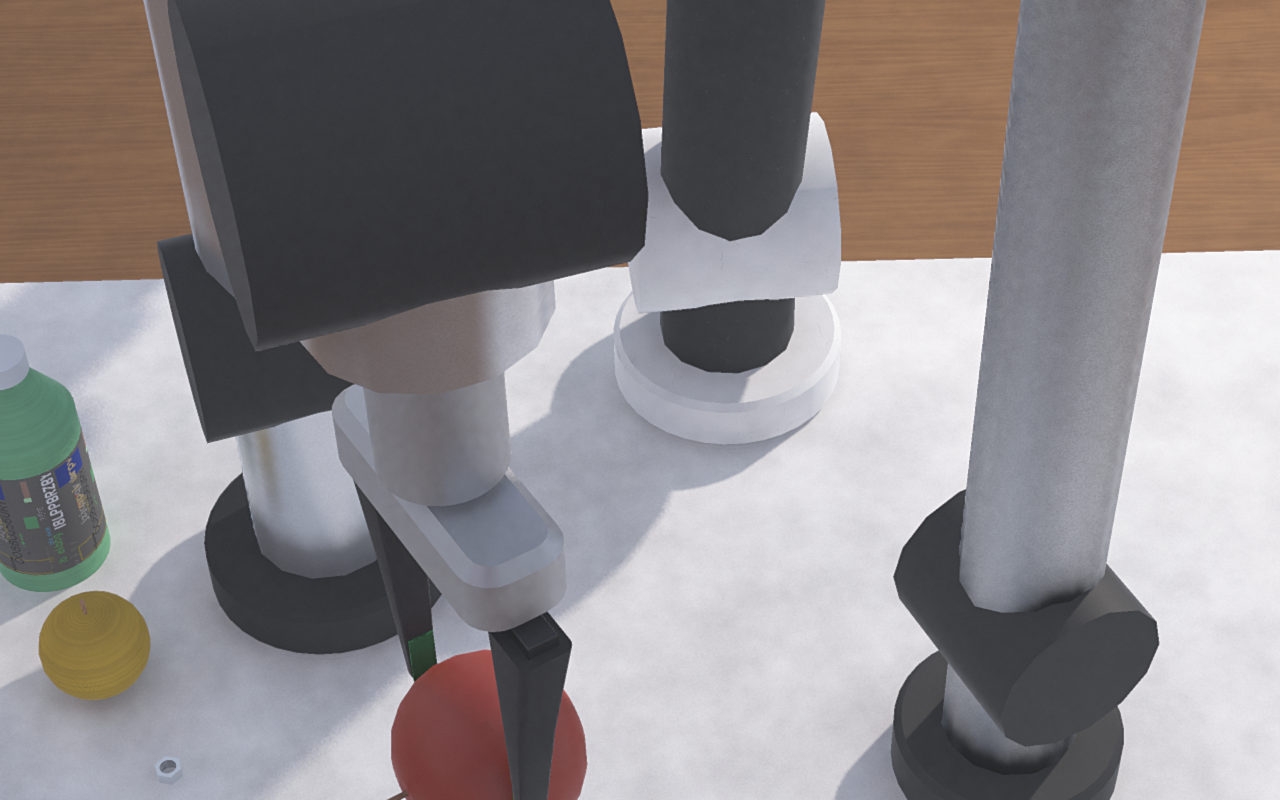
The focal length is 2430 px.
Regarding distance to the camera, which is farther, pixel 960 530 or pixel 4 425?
pixel 4 425

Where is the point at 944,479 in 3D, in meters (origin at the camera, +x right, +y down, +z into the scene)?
(0.181, 0.047, 1.445)

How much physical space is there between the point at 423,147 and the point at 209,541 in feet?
2.455

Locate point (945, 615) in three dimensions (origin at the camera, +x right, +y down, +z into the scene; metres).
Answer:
(0.150, 0.106, 1.193)

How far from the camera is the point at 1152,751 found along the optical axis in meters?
1.303

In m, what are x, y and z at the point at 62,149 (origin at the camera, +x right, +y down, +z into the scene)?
(-0.636, -0.276, 2.677)

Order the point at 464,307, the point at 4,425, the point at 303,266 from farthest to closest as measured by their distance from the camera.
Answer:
the point at 4,425 > the point at 464,307 > the point at 303,266

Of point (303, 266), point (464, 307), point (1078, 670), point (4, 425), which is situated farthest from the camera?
point (4, 425)

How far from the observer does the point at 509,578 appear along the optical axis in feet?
2.574

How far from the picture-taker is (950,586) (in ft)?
3.906

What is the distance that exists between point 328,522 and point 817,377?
0.319 metres

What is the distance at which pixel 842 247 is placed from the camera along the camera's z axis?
2535 mm

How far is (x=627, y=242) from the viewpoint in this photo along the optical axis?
0.711m

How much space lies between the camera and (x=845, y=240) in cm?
254.2

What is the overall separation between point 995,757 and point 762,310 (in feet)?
1.052

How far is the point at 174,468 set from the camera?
4.808 feet

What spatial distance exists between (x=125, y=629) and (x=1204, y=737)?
0.585 meters

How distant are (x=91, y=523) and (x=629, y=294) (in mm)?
360

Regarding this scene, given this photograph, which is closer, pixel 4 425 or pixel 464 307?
pixel 464 307

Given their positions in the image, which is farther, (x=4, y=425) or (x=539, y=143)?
(x=4, y=425)

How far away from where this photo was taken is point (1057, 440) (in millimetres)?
1075

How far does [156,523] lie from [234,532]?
7.7cm

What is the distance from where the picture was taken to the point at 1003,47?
9.079ft
